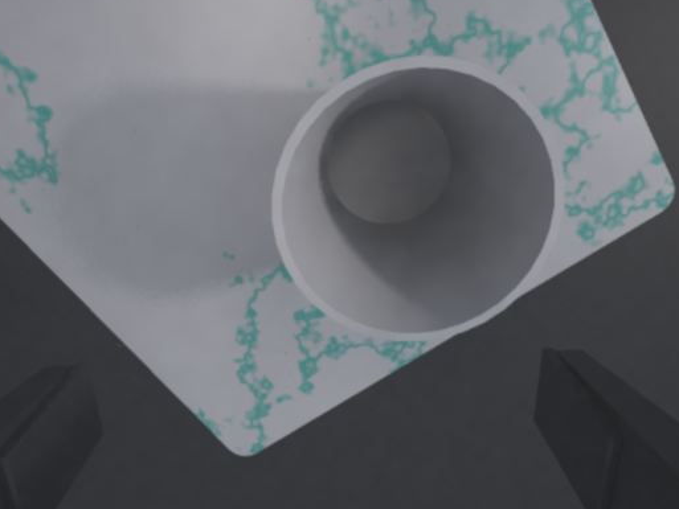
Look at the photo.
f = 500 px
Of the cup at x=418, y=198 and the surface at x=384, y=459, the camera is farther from the surface at x=384, y=459.
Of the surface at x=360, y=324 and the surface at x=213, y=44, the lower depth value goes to the surface at x=360, y=324.
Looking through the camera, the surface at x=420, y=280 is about 18.9 cm away.
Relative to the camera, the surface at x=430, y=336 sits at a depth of 16.4 cm.
